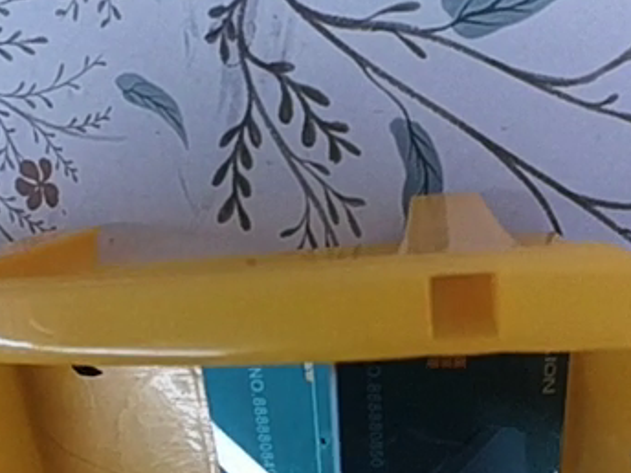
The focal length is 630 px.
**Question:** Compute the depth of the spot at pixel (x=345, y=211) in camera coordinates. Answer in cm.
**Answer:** 14.2 centimeters

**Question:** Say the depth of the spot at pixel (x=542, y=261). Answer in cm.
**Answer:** 6.1 centimeters

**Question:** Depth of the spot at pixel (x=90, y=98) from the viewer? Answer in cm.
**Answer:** 14.7 centimeters

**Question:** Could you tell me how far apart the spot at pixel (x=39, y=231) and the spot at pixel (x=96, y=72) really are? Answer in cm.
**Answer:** 4.4 centimeters

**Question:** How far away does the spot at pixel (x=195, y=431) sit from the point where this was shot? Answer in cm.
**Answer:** 15.4 centimeters

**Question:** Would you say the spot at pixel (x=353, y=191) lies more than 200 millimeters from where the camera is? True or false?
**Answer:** false

